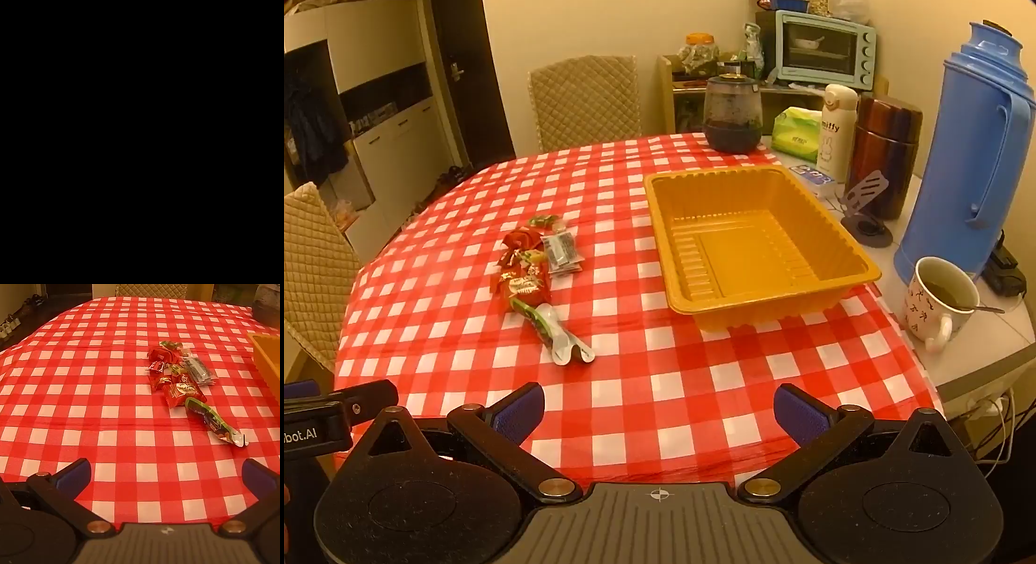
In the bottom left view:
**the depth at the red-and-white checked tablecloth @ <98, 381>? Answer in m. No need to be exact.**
about 0.43 m

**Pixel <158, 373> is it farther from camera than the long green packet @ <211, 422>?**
yep

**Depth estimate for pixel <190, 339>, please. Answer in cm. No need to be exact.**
about 54 cm

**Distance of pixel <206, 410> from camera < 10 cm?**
nope

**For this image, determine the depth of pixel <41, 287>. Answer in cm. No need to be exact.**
about 263 cm

